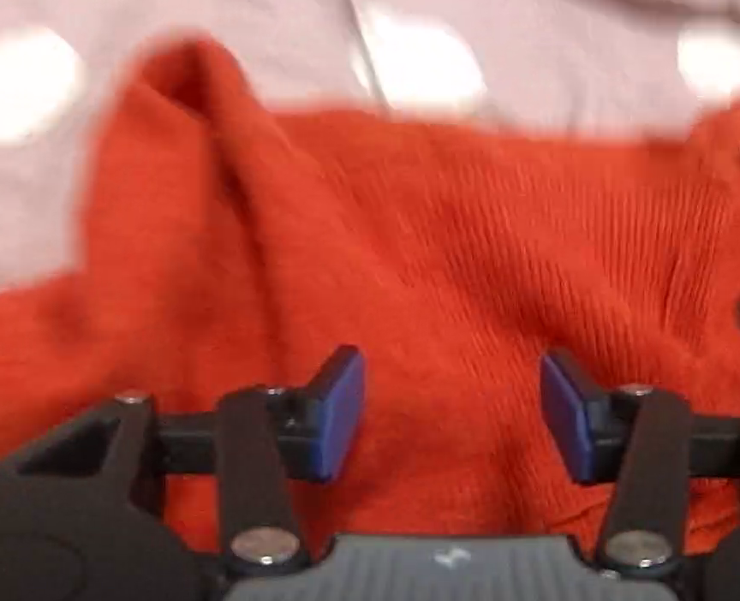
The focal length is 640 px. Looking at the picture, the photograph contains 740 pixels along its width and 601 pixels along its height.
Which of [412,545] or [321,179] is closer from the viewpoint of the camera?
[412,545]

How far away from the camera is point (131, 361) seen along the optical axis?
0.167m

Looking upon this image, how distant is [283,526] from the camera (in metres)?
0.070

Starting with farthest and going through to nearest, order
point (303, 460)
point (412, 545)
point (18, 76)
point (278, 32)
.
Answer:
point (278, 32), point (18, 76), point (303, 460), point (412, 545)

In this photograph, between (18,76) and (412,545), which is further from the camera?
(18,76)

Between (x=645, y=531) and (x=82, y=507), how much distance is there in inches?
2.58

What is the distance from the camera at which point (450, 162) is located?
220mm

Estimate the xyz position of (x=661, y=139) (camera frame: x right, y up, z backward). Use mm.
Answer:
(128, 69, -251)

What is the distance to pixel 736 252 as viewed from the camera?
0.242 m

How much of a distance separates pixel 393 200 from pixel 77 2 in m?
0.197

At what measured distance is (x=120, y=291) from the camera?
17.1 cm

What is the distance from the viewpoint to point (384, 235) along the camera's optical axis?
0.690 ft

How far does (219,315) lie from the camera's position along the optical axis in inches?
7.88

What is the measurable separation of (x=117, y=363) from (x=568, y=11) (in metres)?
0.296

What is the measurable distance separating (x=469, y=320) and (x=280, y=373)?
2.47 inches

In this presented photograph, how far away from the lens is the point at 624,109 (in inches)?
11.37

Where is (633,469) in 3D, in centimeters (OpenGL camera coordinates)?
(3.4, -2.4, -7.8)
